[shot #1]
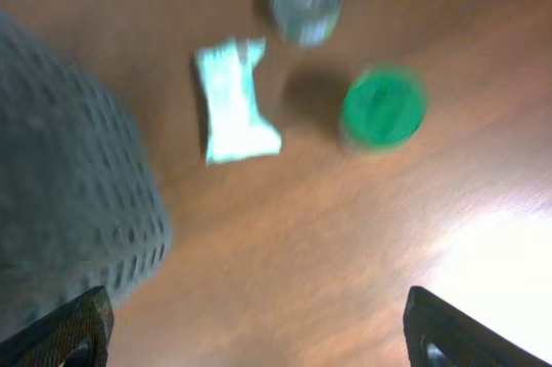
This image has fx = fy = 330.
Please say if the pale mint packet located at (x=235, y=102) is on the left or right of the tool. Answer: left
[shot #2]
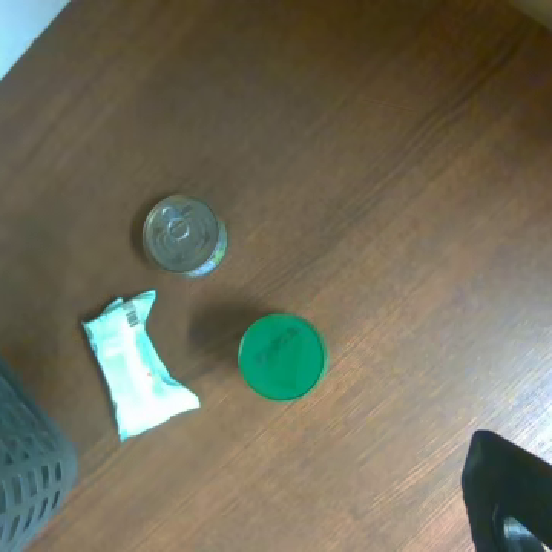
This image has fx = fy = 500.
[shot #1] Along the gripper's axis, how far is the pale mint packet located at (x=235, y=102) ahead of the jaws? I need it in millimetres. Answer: 279
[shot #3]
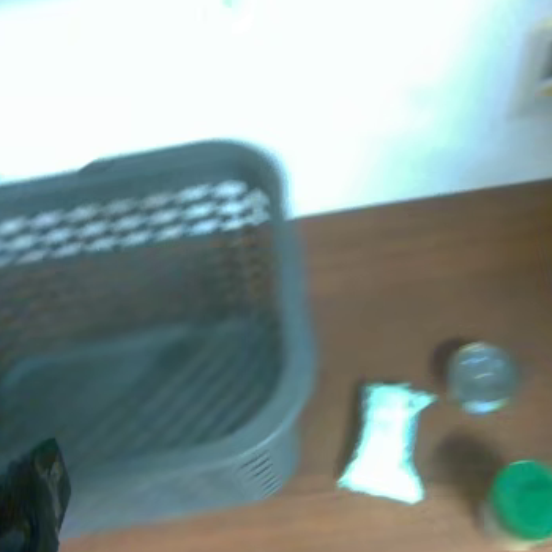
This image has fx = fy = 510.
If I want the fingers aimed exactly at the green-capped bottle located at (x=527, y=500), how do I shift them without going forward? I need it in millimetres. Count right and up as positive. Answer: 177, -299
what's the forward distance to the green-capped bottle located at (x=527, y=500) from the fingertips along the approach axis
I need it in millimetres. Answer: 261
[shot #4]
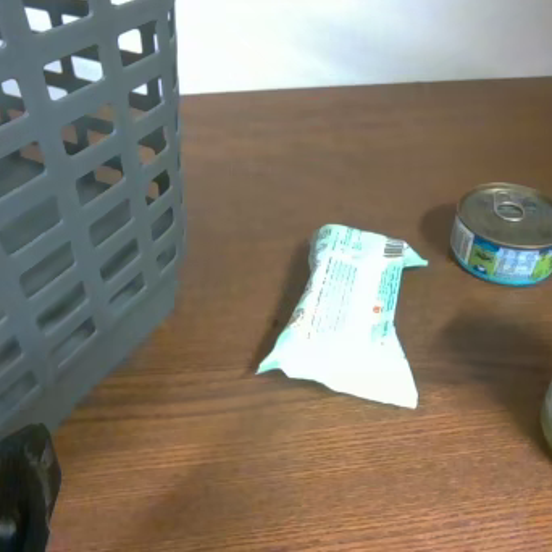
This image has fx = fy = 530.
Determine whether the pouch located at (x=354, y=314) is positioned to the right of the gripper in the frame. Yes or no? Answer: yes
